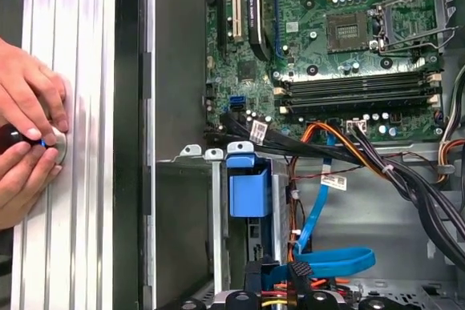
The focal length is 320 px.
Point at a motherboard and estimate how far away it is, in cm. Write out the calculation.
Pixel: (333, 41)
Opposite edges: (207, 47), (441, 50)
Apparent size = √((441 − 207)² + (50 − 47)²) = 234 px
True size ≈ 25.3 cm
Depth = focal length × true size / apparent size = 320 × 25.3 / 234 = 34.6 cm
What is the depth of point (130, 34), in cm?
21.2
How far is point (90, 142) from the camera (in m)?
0.421
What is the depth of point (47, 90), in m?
0.399
